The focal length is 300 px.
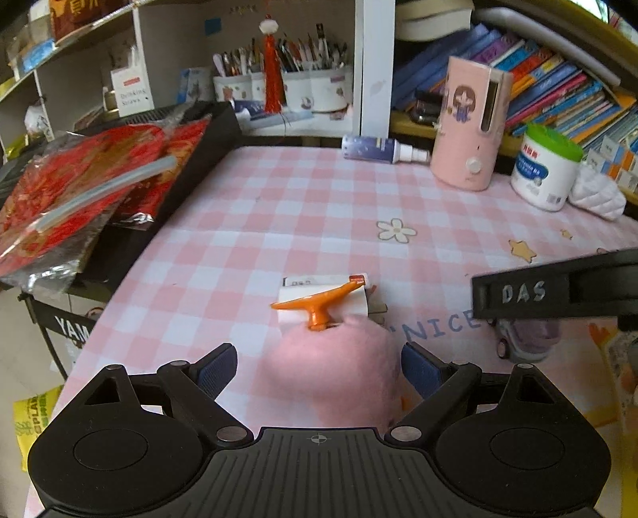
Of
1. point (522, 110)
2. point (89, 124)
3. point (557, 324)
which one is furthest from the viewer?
point (89, 124)

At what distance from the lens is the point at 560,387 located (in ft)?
0.528

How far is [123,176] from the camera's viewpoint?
24.6 cm

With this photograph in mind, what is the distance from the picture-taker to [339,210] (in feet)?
0.994

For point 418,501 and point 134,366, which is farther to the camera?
point 134,366

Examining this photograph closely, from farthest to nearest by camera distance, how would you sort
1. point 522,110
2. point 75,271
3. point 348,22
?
point 348,22 > point 522,110 > point 75,271

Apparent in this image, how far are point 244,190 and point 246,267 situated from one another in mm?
131

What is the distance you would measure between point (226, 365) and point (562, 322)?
0.268 meters

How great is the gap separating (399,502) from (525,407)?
0.046 m

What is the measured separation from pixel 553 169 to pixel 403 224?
22.7 cm

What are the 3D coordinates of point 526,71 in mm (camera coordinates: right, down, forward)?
(342, -339, 318)

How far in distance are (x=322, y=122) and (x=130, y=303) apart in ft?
1.466

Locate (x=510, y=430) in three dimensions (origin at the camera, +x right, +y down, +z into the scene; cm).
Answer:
(4.5, 3.7, 5.3)

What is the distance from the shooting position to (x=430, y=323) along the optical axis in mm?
208

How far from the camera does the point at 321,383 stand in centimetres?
12.3

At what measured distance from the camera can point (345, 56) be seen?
0.487 metres

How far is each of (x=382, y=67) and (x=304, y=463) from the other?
414 mm

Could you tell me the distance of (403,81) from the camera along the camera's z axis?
0.396 meters

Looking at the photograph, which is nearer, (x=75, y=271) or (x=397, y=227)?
(x=75, y=271)

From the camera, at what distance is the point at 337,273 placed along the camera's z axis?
24.3cm

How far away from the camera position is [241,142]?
448 millimetres

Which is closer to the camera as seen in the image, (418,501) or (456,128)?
(418,501)

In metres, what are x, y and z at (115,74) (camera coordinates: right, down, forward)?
(-0.444, -0.435, 0.417)
